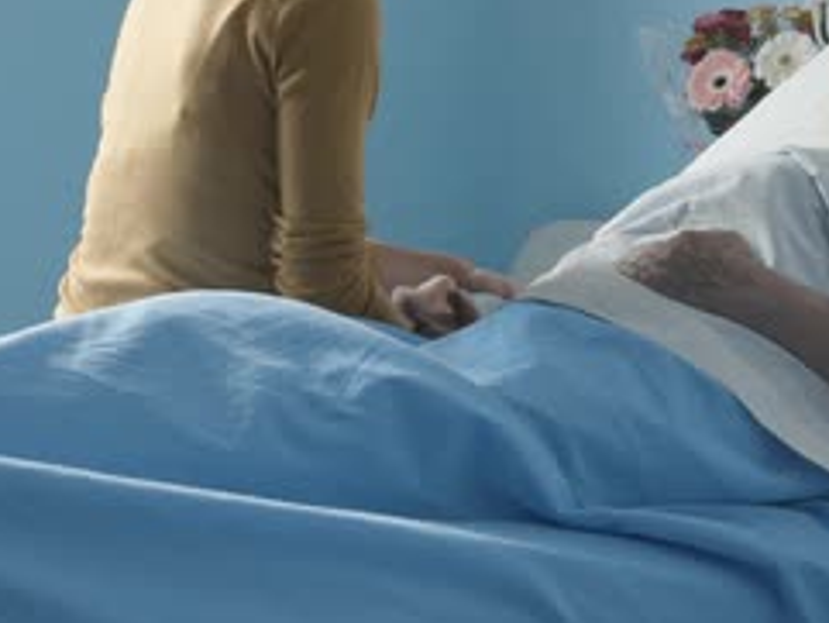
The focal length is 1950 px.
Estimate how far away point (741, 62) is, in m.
2.689
